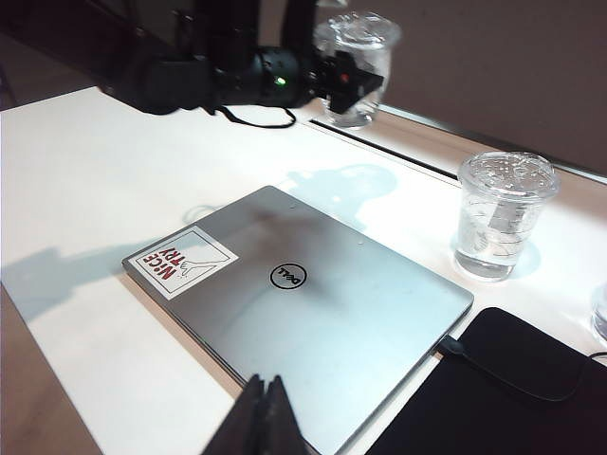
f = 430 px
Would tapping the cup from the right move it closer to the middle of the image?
yes
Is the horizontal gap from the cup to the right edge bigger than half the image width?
no
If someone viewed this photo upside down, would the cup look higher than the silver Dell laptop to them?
no
